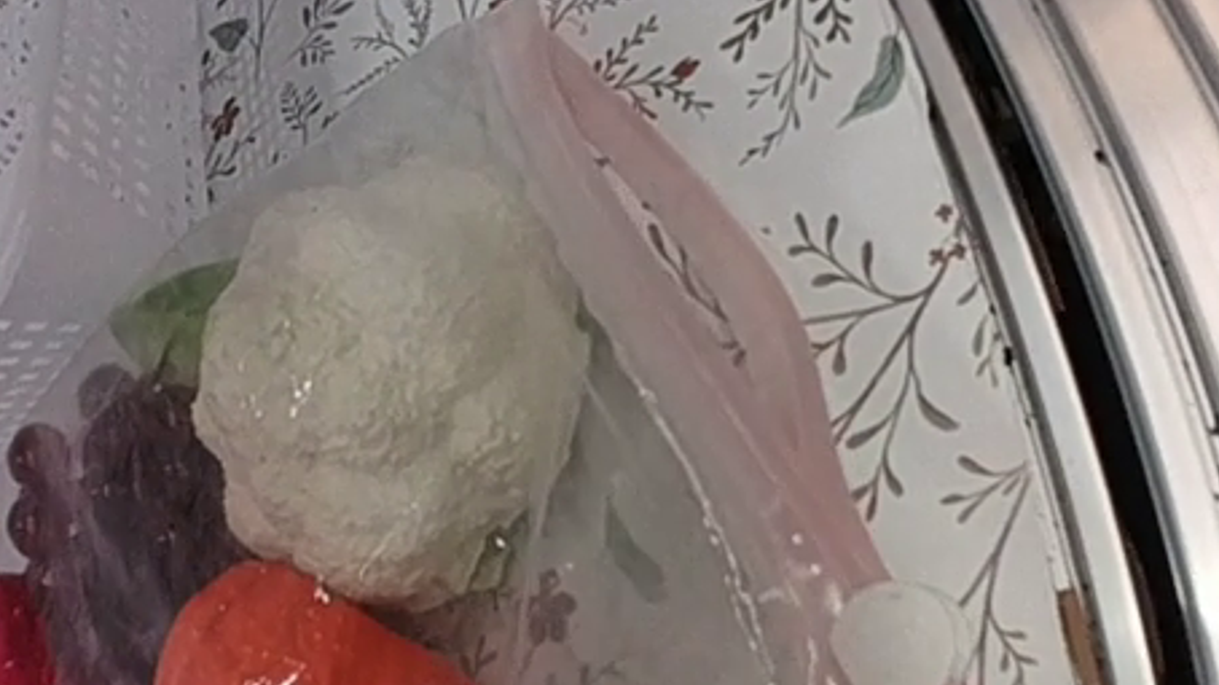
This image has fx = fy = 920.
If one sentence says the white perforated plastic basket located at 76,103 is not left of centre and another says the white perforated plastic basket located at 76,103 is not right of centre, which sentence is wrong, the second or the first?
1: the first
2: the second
1
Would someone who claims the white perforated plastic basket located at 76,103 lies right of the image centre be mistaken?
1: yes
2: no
1
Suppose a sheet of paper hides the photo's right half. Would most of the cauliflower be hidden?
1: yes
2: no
2
